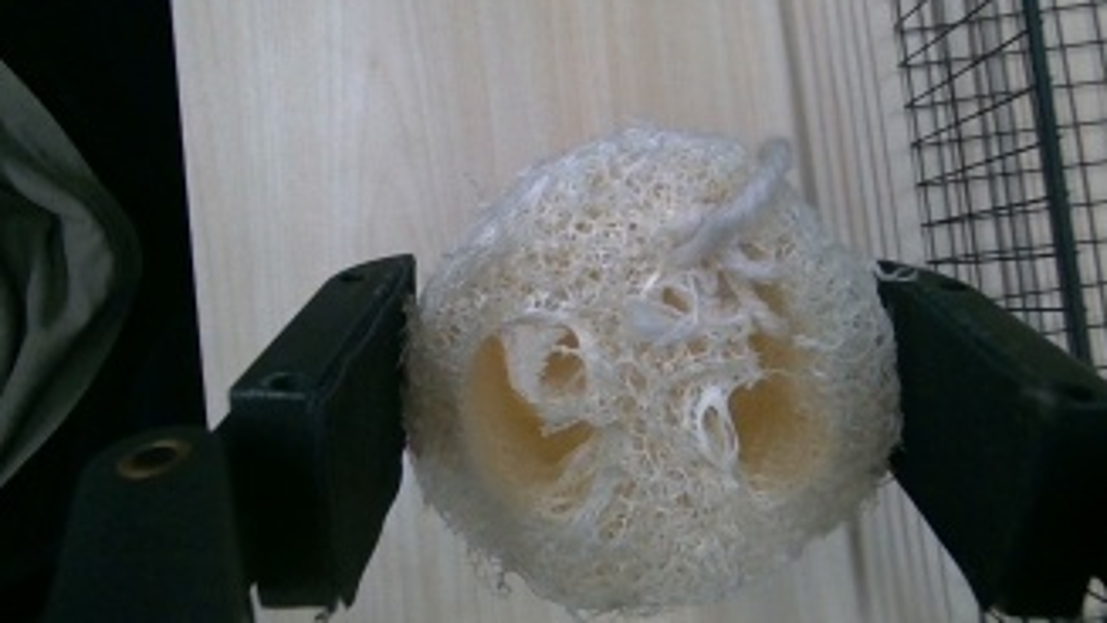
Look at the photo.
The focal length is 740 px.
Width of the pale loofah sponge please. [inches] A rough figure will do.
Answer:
2 in
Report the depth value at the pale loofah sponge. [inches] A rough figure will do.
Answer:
3 in
